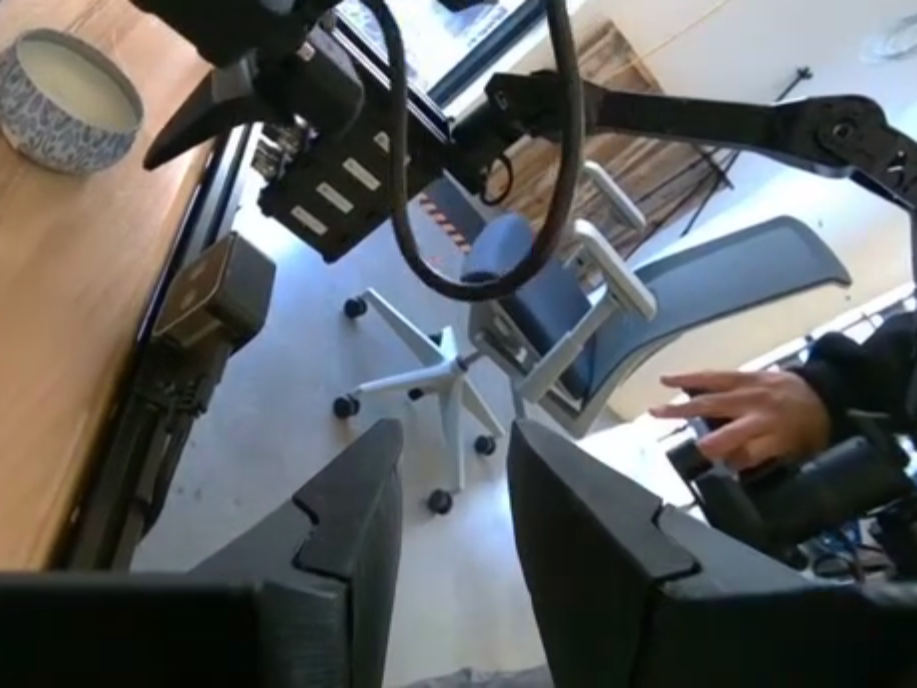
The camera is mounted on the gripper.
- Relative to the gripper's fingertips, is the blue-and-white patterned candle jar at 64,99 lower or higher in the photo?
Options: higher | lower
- higher
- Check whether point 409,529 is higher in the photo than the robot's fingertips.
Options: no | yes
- no
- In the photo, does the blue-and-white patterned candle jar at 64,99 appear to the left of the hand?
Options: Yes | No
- Yes
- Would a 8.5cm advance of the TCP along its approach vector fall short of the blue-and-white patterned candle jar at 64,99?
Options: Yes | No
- Yes
